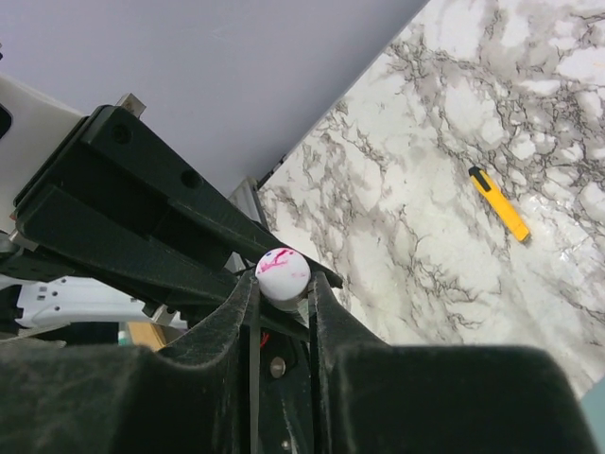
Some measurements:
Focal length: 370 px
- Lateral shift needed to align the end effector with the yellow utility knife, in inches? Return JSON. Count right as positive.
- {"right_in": 8.0}
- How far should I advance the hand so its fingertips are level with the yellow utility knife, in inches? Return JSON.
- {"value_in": 8.3}
